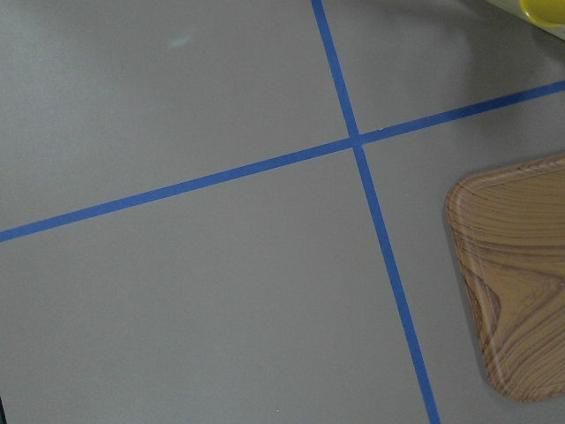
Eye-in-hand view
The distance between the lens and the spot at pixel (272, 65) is 40.6 centimetres.
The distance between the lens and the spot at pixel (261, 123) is 40.4 centimetres.
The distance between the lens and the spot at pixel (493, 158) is 40.0 centimetres.
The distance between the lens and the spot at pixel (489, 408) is 38.9 centimetres.
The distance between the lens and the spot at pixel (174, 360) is 39.5 centimetres.
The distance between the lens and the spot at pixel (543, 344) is 37.6 centimetres.
